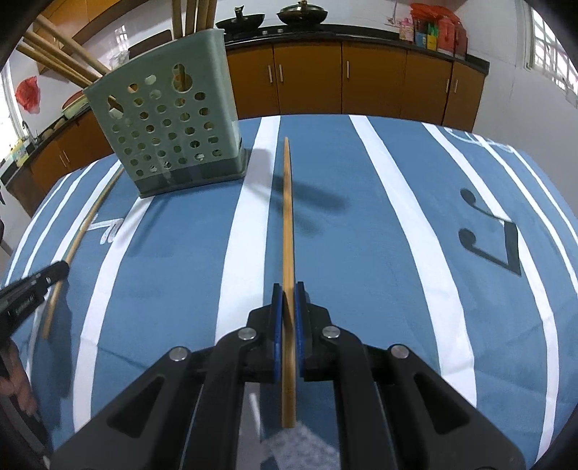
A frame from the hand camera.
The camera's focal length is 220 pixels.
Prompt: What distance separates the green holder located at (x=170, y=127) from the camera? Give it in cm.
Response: 15.5 centimeters

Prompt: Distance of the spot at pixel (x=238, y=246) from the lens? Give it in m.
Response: 0.157 meters

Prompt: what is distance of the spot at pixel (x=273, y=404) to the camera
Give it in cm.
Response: 9.1 centimeters

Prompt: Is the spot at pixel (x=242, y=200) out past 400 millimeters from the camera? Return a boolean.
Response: False

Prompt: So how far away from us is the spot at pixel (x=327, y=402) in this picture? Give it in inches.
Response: 3.5 inches

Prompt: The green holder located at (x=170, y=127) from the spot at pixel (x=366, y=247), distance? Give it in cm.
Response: 18.5 centimeters

